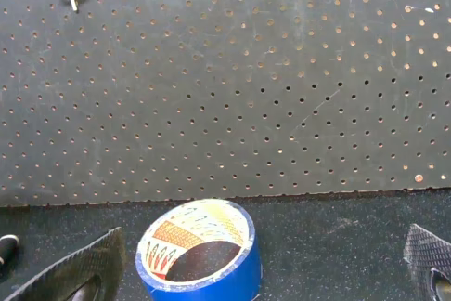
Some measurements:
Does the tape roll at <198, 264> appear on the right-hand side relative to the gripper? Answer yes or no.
no
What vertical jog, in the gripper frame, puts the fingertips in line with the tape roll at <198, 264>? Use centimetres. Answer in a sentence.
In the end effector's frame, the vertical correction needed to align with the tape roll at <198, 264> is 15.6 centimetres down.
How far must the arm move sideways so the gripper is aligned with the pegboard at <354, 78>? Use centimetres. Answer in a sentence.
Relative to the jaws, the side-to-side position of the pegboard at <354, 78> is 8.3 centimetres to the right.
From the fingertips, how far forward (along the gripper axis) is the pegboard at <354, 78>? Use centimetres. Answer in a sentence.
Only counting the approach direction, the pegboard at <354, 78> is forward of the fingertip plane by 21.7 centimetres.
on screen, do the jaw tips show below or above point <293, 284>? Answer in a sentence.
The jaw tips appear above point <293, 284> in the camera image.
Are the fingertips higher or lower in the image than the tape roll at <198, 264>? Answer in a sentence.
The fingertips are higher in the image.
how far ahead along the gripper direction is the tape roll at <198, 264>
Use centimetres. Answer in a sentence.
Along the tool axis, the tape roll at <198, 264> sits beyond the tool tip by 11.1 centimetres.
